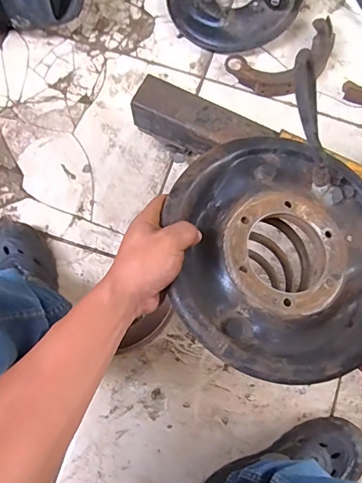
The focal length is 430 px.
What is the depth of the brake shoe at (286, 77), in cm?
85.9
